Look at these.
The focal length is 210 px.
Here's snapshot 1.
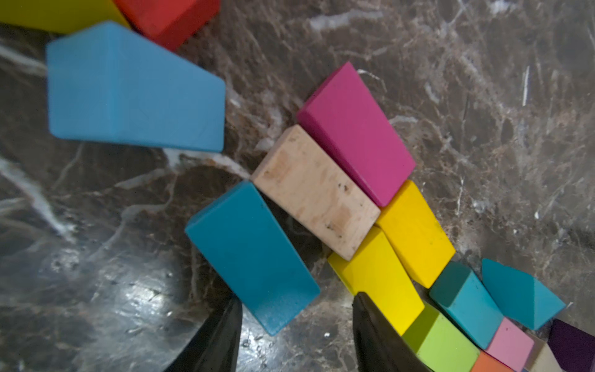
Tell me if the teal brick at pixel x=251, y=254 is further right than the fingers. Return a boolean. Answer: False
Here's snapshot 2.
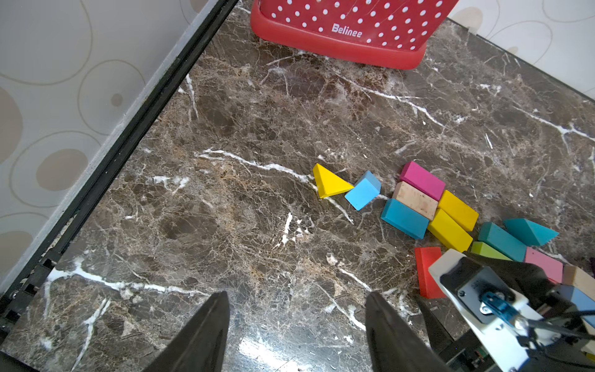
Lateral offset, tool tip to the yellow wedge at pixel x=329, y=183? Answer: Right by 0.046 m
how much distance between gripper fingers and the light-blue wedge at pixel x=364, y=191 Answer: 0.216 m
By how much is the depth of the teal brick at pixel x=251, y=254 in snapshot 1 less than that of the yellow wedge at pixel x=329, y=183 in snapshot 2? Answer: 0.187 m
